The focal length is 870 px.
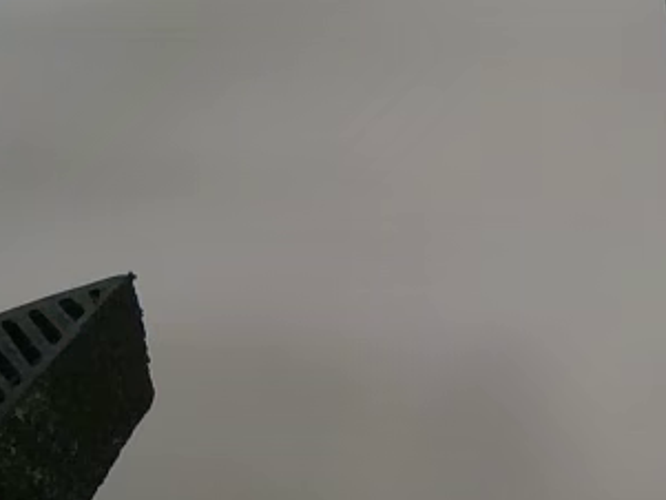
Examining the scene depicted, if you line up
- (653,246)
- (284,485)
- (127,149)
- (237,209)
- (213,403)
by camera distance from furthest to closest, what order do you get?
(127,149), (237,209), (653,246), (213,403), (284,485)

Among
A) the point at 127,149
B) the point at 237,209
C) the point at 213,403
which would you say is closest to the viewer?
the point at 213,403

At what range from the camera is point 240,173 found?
0.423 metres

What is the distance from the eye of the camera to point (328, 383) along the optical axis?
1.104 ft

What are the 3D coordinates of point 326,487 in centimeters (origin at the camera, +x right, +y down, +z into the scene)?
(-0.2, 8.4, 30.8)

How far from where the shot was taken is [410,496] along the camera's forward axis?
30.0 cm

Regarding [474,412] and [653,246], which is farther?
[653,246]

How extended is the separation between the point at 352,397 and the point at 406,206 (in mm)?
102

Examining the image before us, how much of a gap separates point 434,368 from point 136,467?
0.376 feet

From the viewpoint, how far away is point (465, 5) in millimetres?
496

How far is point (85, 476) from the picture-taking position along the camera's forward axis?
0.367ft

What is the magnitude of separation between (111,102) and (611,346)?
0.282 metres

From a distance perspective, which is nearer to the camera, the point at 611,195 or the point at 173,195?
the point at 611,195

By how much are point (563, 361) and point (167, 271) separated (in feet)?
0.562

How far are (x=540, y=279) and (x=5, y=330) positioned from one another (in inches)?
10.94

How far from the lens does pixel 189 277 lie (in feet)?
1.254

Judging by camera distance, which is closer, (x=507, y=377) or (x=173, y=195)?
(x=507, y=377)

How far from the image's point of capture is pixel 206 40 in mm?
497

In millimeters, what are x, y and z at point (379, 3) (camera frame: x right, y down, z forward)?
(28, -140, 505)

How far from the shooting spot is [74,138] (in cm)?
45.3

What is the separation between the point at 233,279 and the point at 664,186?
198 millimetres

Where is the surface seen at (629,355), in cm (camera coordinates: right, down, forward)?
(11.6, 4.1, 32.7)

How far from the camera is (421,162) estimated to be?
0.414 meters
